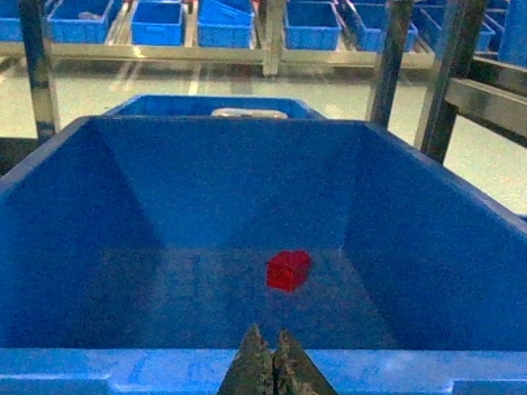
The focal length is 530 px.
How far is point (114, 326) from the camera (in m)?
0.515
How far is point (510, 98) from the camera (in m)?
0.743
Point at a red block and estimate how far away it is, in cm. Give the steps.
Location: (289, 268)
Opposite edges: (289, 251), (289, 292)
Span in pixels = 292 - 251 = 41 px
Physical span: about 4.6 cm
Depth = focal length * physical span / span in pixels = 530 * 4.6 / 41 = 59.5 cm
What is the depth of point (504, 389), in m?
0.186
